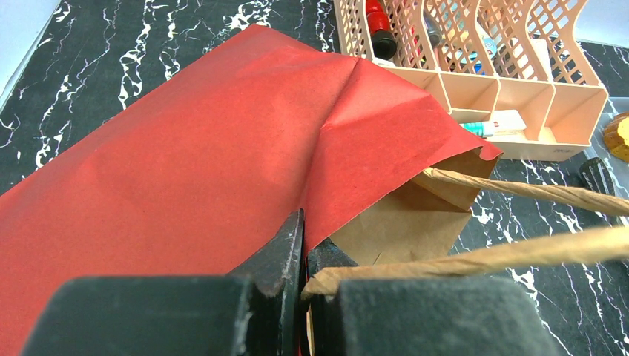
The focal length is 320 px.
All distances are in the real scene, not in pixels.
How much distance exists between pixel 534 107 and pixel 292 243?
1.517 feet

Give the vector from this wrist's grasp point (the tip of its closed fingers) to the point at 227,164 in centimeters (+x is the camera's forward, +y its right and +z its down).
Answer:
(3.3, -4.4, -2.8)

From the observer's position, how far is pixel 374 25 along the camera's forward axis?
0.49 meters

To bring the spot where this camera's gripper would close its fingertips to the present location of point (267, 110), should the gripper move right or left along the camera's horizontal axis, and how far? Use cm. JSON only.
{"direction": "left", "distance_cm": 2.2}

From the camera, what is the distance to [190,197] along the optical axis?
0.605 ft

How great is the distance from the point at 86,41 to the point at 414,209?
18.11 inches

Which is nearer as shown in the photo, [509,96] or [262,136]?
[262,136]

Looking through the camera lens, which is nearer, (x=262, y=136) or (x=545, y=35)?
(x=262, y=136)

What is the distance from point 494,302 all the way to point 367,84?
0.14m

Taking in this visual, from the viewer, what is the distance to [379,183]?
0.11 meters

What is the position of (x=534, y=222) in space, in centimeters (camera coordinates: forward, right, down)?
(41.1, 29.3, 5.3)

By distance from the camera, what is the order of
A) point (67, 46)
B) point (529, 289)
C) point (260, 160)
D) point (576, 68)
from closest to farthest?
point (260, 160)
point (529, 289)
point (67, 46)
point (576, 68)

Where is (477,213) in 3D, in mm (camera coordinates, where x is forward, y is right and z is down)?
(401, 212, 41)

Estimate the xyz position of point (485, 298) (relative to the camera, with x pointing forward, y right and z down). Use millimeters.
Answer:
(32, 18, 12)

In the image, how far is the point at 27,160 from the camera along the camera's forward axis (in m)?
0.34

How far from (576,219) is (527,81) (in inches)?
7.77

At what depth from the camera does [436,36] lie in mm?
486

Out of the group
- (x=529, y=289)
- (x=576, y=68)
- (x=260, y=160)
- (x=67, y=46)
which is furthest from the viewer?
(x=576, y=68)

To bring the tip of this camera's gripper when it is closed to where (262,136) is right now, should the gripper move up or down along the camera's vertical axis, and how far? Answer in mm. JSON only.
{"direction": "up", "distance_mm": 44}

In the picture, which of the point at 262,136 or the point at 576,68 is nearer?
the point at 262,136

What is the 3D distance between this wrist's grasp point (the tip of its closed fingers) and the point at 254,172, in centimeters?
4.4

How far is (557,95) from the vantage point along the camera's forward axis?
1.390 ft

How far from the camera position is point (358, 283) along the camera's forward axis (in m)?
0.04

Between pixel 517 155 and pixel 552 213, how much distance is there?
89 mm

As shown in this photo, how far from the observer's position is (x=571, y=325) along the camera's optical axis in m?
0.36

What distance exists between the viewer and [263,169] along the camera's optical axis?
17.3cm

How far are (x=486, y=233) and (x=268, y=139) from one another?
1.094ft
